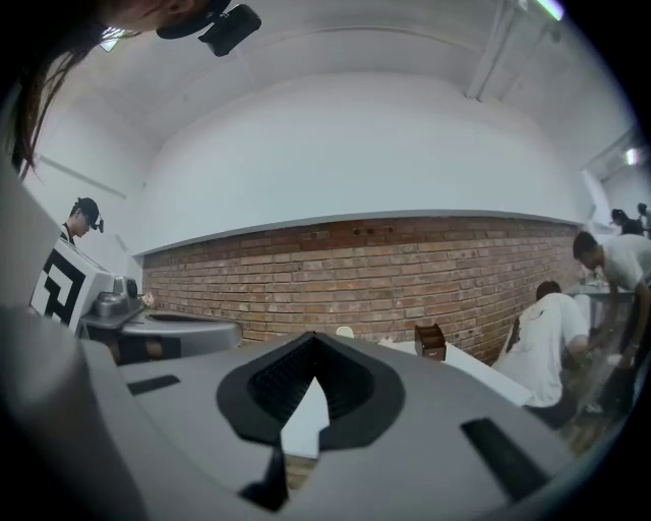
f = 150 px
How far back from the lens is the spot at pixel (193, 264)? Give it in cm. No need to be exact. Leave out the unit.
101
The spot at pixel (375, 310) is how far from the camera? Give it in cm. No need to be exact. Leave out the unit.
77
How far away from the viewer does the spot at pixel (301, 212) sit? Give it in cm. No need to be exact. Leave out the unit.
76
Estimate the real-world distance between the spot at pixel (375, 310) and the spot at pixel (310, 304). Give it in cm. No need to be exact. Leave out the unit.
35
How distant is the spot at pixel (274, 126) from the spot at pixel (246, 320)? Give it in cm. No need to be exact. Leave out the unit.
132
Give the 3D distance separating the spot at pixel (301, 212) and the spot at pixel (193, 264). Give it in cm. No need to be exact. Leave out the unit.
97
